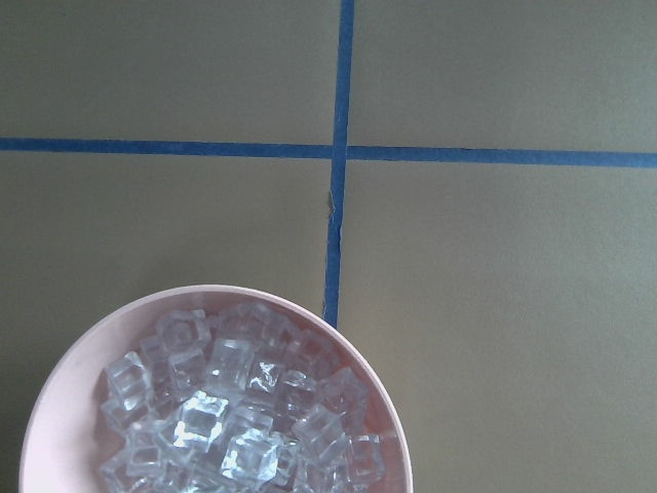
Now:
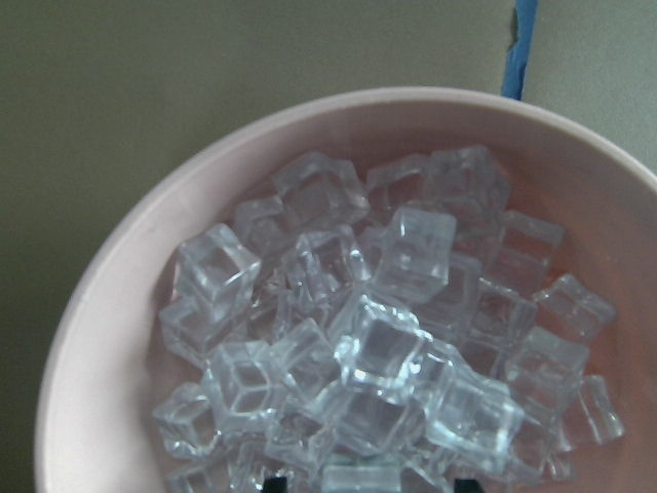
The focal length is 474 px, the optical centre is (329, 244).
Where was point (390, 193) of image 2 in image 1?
[222, 327]
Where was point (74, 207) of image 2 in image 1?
[70, 340]
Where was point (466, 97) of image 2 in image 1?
[215, 289]
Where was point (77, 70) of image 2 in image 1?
[70, 258]
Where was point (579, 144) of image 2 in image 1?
[278, 305]
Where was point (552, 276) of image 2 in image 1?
[336, 369]
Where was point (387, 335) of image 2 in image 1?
[197, 414]
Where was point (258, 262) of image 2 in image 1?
[149, 373]
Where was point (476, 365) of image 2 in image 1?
[283, 429]
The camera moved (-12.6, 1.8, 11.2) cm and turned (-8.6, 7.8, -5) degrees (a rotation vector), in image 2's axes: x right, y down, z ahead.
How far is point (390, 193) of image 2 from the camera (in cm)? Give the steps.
Same point in image 1: (222, 327)
Lens distortion: small
Without the rotation = (222, 327) rotated by (8.6, -7.8, 5) degrees = (150, 244)
Disparity in x = 150 - 390 = -240 px
Pixels from centre = 150 - 329 = -179 px
Depth = (focal length × move right - pixels from centre × move ahead) / disparity = (474 × (-12.6) - (-179) × 11.2) / (-240) = (-5972.4 - (-2004.8)) / (-240) = -3967.6 / (-240) = 16.5 cm
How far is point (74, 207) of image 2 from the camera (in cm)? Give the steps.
Same point in image 1: (70, 340)
Lens distortion: small
Without the rotation = (70, 340) rotated by (8.6, -7.8, 5) degrees = (-21, 246)
Disparity in x = -21 - 74 = -95 px
Pixels from centre = -21 - 329 = -350 px
Depth = (focal length × move right - pixels from centre × move ahead) / disparity = (474 × (-12.6) - (-350) × 11.2) / (-95) = (-5972.4 - (-3920)) / (-95) = -2052.4 / (-95) = 21.6 cm
